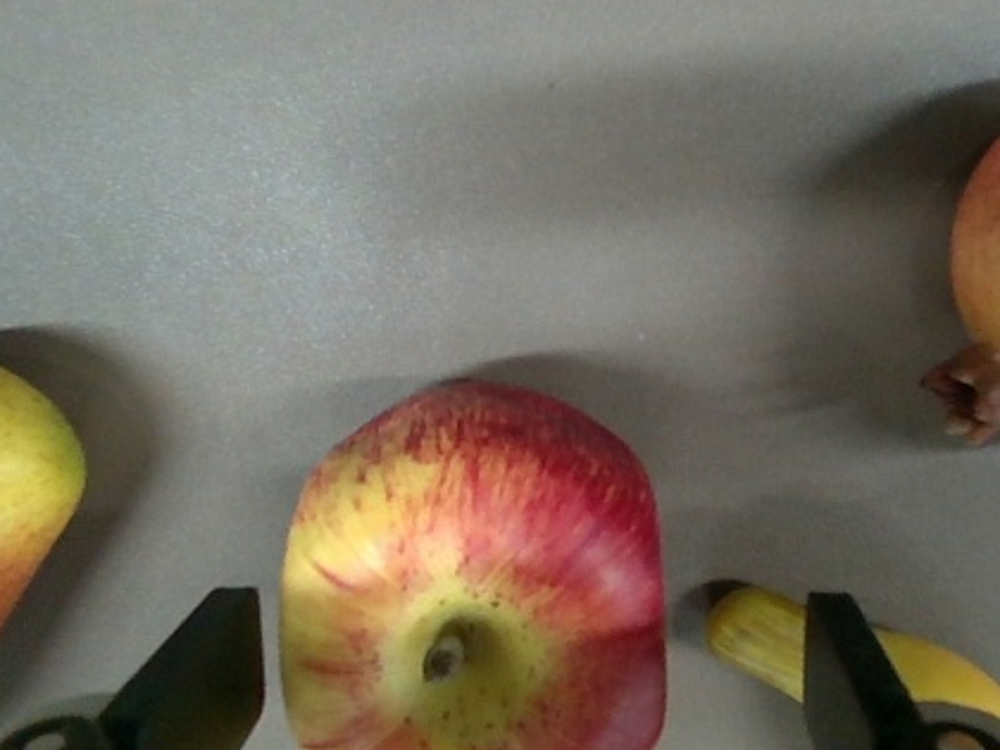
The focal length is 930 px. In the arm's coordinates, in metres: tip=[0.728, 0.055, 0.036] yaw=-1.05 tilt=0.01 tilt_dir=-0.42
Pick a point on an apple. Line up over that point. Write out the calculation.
Apple: pixel (475, 646)
Spot straight below the gripper: (533, 642)
Offset right in the picture ~ -0.007 m
Offset up in the picture ~ 0.010 m
Picture right, in the arm's axes = (cos(yaw), sin(yaw)) = (cos(-1.05), sin(-1.05)) = (0.498, -0.867)
Picture up, in the arm's axes = (-sin(yaw), cos(yaw)) = (0.867, 0.498)
Move = offset right * picture right + offset up * picture up = -0.007 * (0.498, -0.867) + 0.010 * (0.867, 0.498) = (0.005, 0.011) m
Goal = tip + move = (0.728, 0.055) + (0.005, 0.011) = (0.733, 0.066) m
Length of the move = sqrt(0.005**2 + 0.011**2) = 0.012 m
Already lined up (within 0.02 m)? 0.012 < 0.02, so yes
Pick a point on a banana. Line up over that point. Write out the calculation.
Banana: pixel (755, 627)
Spot straight below the gripper: (533, 642)
Offset right in the picture ~ 0.046 m
Offset up in the picture ~ -0.011 m
Picture right, in the arm's axes = (cos(yaw), sin(yaw)) = (cos(-1.05), sin(-1.05)) = (0.498, -0.867)
Picture up, in the arm's axes = (-sin(yaw), cos(yaw)) = (0.867, 0.498)
Move = offset right * picture right + offset up * picture up = 0.046 * (0.498, -0.867) + (-0.011) * (0.867, 0.498) = (0.013, -0.045) m
Goal = tip + move = (0.728, 0.055) + (0.013, -0.045) = (0.741, 0.010) m
Length of the move = sqrt(0.013**2 + (-0.045)**2) = 0.047 m
Already lined up (within 0.02 m)? 0.047 >= 0.02, so no
